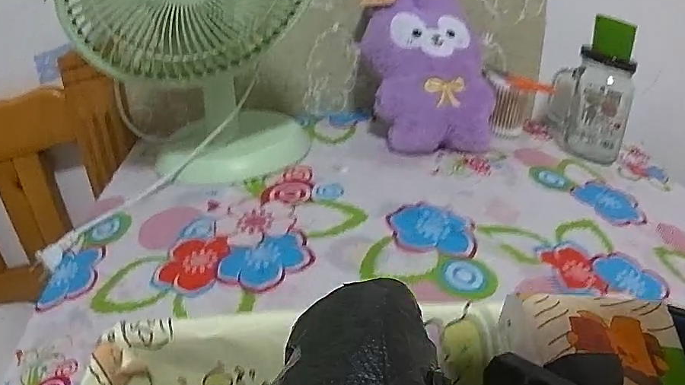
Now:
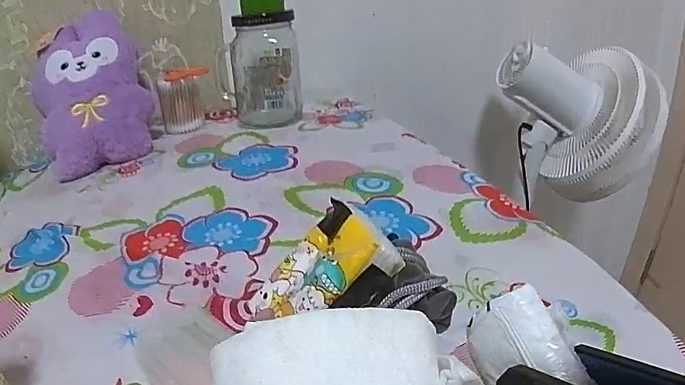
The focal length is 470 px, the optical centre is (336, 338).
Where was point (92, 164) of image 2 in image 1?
[434, 145]
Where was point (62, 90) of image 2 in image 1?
[416, 58]
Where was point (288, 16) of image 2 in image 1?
[632, 68]
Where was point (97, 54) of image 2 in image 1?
[451, 33]
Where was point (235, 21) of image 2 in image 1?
[585, 52]
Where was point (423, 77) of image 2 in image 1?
[680, 138]
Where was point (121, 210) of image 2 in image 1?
[509, 217]
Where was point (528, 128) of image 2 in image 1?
out of view
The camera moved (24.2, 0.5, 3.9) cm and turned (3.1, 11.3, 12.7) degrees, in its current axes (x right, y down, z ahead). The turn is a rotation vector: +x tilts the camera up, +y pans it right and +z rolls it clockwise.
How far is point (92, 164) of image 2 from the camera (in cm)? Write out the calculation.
Match in image 1: (434, 145)
Lens distortion: too large to triangulate
Depth by eye: about 44.8 cm
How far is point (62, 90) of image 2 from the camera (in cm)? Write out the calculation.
Match in image 1: (416, 58)
Lens distortion: too large to triangulate
Depth by eye: about 40.7 cm
